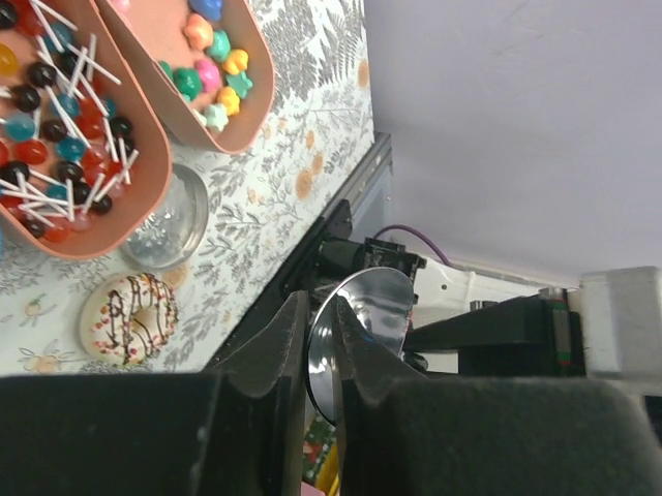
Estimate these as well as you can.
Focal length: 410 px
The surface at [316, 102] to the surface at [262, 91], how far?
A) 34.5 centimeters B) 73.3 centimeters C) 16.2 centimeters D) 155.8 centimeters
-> C) 16.2 centimeters
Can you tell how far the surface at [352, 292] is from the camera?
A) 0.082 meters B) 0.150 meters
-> B) 0.150 meters
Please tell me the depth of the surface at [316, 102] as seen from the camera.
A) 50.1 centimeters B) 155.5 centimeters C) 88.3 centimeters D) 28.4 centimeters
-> A) 50.1 centimeters
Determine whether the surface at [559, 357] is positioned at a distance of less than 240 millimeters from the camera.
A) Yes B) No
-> A) Yes
